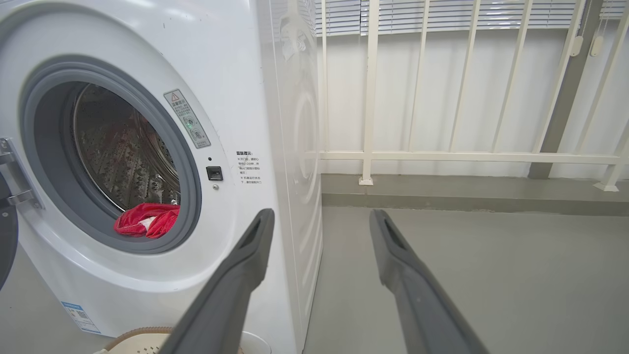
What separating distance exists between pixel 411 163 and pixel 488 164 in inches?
15.98

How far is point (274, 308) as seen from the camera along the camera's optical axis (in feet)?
1.463

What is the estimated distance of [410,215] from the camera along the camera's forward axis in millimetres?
1138

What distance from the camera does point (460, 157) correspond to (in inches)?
46.55

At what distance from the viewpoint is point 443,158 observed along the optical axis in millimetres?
1201

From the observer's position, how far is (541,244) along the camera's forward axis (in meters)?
0.890

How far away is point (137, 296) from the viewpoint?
0.494 meters

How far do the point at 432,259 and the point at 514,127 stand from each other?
2.770 feet

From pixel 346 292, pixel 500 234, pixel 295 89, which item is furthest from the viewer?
pixel 500 234

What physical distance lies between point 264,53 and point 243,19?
0.038 meters

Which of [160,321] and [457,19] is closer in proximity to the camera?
[160,321]

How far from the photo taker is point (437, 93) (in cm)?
117.0

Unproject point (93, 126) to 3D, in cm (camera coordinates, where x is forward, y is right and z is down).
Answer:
(57.5, -54.1, -17.0)

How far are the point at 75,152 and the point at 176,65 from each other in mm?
384

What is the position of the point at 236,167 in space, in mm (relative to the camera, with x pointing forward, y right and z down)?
(331, -106, -38)

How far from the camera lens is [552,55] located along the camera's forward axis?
0.997 metres

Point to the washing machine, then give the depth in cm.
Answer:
(231, 59), 27.4 cm

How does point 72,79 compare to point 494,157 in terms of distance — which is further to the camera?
point 494,157
